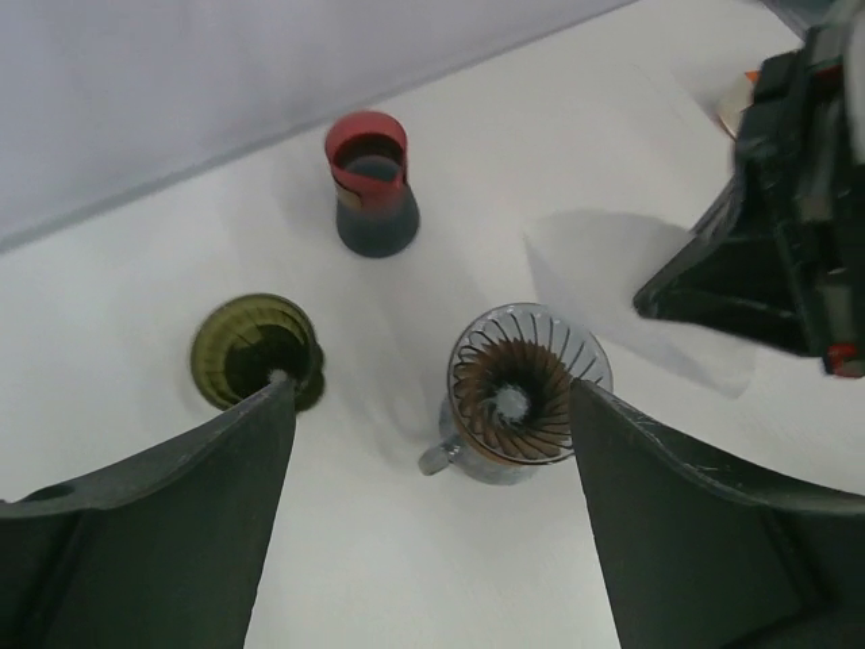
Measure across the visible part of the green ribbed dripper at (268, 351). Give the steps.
Physical size ≈ 10.8 cm
Edge pixels: (191, 349), (322, 354)
Apparent size = √((322 - 191)² + (354 - 349)²) = 131 px
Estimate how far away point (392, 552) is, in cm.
45.8
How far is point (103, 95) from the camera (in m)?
0.487
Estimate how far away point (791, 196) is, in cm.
15.7
